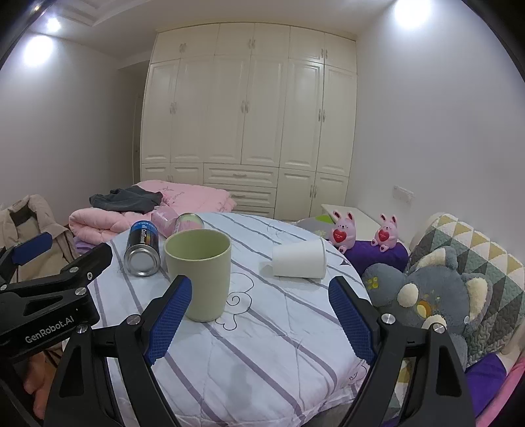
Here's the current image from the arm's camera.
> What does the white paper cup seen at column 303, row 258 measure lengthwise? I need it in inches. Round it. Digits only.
3
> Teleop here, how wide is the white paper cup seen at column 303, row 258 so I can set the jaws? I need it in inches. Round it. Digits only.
2
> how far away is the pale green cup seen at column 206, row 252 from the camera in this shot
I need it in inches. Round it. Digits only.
10
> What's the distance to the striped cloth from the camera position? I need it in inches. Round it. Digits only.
7
